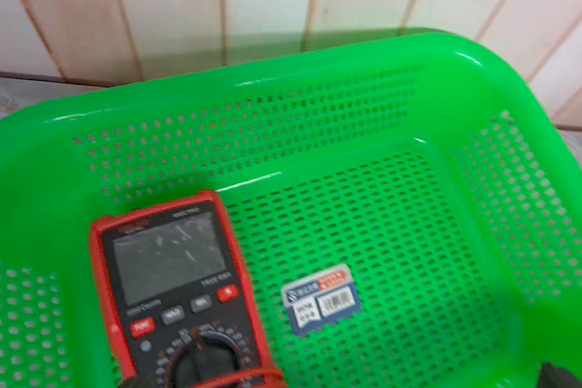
If I add a logo on one half, which half keeps it off the part of the basket at column 386, row 157, left or right?
Answer: left
Which edge of the photo, left or right, is the basket at column 386, row 157 farther from?
Answer: left
